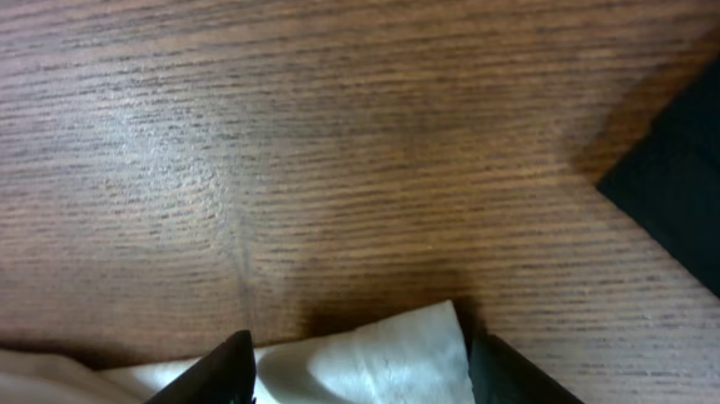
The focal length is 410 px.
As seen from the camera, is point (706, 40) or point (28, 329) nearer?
point (706, 40)

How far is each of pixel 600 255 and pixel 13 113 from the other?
6.10 inches

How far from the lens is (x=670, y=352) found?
8.8cm

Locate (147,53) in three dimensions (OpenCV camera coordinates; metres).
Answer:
(-0.053, -0.037, 0.101)

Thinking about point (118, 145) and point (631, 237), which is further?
point (118, 145)

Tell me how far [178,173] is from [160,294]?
3.6 cm

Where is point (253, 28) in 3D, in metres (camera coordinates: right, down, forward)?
(-0.025, -0.040, 0.094)

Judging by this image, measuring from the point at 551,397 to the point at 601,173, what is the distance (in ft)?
0.157

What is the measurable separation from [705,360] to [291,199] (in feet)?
0.332

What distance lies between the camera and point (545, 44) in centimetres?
8.2

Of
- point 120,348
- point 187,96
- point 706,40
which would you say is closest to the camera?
point 706,40

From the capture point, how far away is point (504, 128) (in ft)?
0.285

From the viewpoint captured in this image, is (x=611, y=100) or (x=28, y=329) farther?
(x=28, y=329)

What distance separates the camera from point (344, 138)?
0.095 metres

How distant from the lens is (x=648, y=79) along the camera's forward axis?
7.9cm

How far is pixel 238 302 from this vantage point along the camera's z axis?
11.0 centimetres

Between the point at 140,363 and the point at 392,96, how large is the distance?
4.22 inches

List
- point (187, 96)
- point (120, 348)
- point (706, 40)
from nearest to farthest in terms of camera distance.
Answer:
point (706, 40) < point (187, 96) < point (120, 348)

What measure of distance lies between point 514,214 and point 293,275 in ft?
0.184

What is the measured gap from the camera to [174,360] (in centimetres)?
11.9

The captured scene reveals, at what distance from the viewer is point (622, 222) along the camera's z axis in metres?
0.085

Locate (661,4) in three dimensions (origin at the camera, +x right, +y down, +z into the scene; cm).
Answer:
(5.8, -3.8, 7.6)

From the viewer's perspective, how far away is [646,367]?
90 millimetres
